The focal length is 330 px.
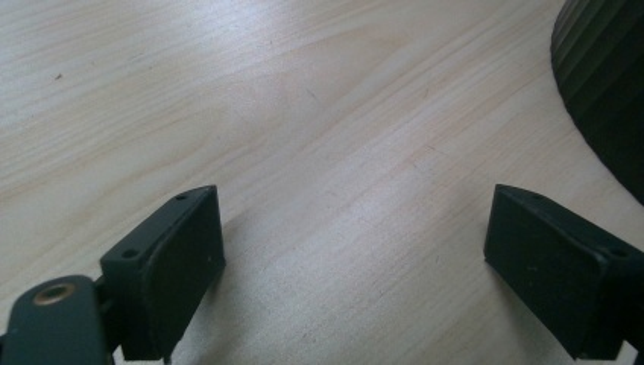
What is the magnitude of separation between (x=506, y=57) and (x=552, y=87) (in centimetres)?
2.3

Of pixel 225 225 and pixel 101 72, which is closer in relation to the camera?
pixel 225 225

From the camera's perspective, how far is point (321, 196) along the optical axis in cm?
11.5

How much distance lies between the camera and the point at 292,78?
14.1cm

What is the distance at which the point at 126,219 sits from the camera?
111 millimetres

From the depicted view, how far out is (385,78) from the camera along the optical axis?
14.1cm

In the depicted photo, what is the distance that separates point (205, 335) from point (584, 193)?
5.26 inches

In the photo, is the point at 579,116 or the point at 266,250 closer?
the point at 266,250

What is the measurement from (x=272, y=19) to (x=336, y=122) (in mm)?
70

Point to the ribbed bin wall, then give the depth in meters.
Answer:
[608,84], 0.112 meters

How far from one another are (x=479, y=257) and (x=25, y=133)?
17.3cm

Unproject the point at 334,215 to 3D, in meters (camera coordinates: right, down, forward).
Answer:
(0.004, 0.011, 0.112)

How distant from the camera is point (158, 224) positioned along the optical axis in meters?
0.069

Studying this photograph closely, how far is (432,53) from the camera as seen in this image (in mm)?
148

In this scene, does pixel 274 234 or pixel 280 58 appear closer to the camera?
pixel 274 234

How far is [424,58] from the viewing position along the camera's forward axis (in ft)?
0.480

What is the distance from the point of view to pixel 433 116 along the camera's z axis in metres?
0.131

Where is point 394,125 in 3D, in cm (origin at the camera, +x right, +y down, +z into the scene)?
(2.8, -2.2, 12.9)
